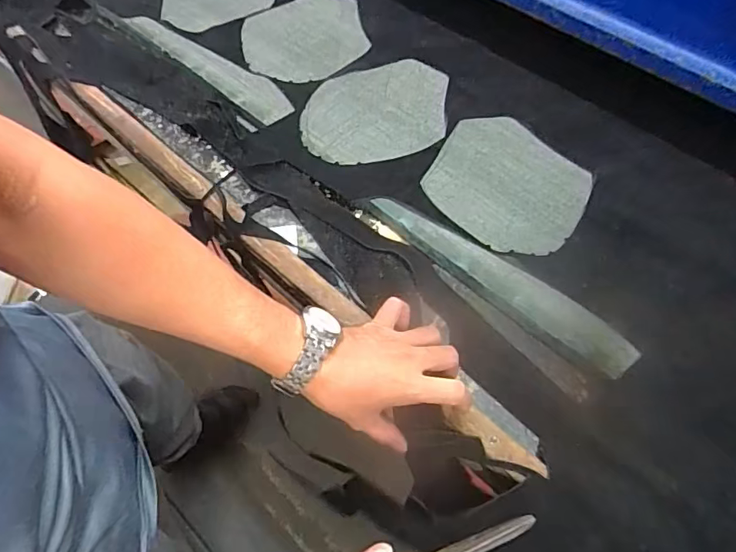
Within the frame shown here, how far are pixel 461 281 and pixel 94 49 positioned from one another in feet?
2.203

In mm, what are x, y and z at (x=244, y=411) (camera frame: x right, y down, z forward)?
(-328, 362, 1339)

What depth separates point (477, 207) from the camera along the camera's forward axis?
609mm

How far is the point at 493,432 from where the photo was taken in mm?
459

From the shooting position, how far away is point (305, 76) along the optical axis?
2.370 feet

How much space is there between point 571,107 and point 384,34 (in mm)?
302

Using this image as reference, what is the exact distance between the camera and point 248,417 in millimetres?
1334

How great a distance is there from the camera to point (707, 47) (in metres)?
0.588

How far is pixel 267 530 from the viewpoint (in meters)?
1.205

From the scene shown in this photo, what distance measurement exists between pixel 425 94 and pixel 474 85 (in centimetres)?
7.3

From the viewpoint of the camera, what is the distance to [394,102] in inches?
27.49

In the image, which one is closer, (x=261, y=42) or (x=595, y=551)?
(x=595, y=551)

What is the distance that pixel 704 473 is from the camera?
45.0cm

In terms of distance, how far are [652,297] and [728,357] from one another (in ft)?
0.288

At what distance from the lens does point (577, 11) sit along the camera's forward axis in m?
0.629

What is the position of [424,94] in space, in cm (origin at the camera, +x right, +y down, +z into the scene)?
(8.1, -25.7, 71.1)

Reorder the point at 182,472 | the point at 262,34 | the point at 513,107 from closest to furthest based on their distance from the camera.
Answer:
the point at 513,107
the point at 262,34
the point at 182,472

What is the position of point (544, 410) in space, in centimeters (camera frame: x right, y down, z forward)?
(17.7, 13.4, 50.4)

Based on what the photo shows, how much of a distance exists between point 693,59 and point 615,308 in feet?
1.026

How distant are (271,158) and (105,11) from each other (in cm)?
44.5

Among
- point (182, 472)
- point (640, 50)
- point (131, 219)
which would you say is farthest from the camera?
point (182, 472)

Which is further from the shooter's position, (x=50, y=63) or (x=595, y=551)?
(x=50, y=63)

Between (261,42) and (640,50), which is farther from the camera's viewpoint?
(261,42)
